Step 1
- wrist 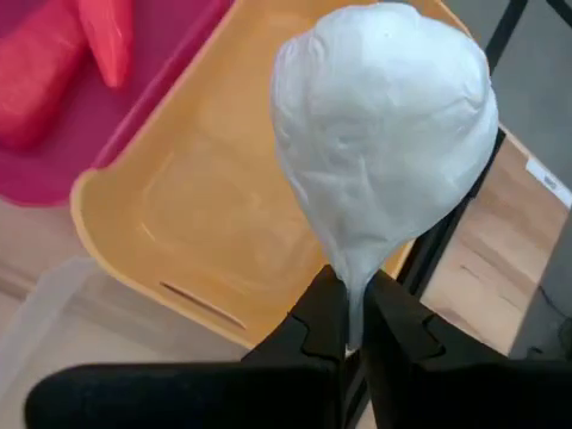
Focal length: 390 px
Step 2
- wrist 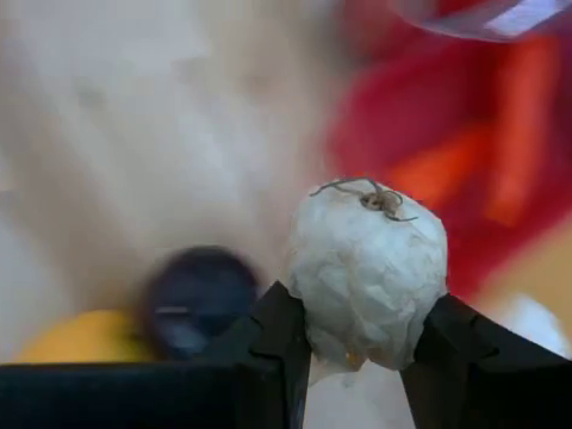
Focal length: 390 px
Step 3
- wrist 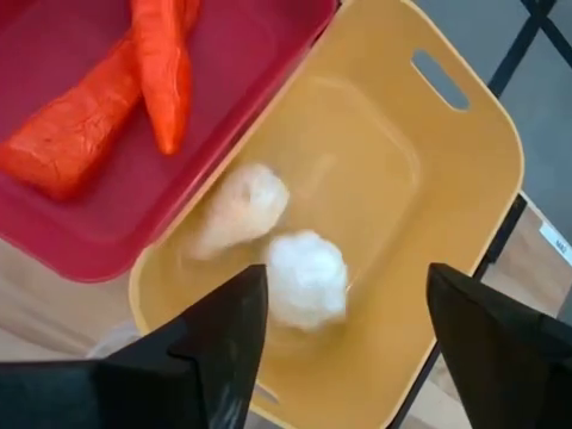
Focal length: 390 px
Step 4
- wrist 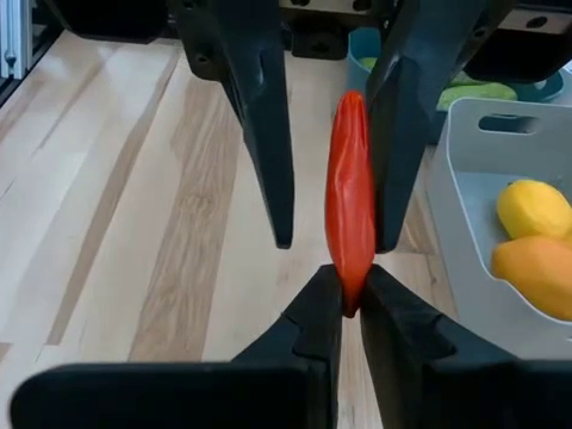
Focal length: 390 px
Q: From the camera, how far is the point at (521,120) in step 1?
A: approximately 140.5 centimetres
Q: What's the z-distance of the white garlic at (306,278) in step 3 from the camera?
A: approximately 20.5 centimetres
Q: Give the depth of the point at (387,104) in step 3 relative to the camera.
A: approximately 25.3 centimetres
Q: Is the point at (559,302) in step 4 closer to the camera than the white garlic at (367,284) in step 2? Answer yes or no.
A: no
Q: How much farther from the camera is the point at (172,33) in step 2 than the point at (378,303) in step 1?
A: 15.4 centimetres
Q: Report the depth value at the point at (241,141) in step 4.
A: approximately 38.0 centimetres
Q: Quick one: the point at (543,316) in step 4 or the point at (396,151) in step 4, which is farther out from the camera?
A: the point at (543,316) in step 4
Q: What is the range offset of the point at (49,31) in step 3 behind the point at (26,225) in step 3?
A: approximately 3.4 centimetres
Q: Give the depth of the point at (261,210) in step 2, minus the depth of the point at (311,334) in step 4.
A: 17.2 centimetres
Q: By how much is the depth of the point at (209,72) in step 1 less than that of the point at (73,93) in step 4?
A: 17.4 centimetres
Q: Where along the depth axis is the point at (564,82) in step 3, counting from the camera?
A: approximately 153.5 centimetres
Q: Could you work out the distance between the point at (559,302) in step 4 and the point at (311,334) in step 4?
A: approximately 24.8 centimetres
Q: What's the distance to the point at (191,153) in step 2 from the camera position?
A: approximately 23.1 centimetres
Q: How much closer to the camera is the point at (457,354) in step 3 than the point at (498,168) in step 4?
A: 27.6 centimetres
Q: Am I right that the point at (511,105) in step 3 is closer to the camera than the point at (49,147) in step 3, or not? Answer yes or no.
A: no
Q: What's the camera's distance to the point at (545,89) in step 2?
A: approximately 23.4 centimetres
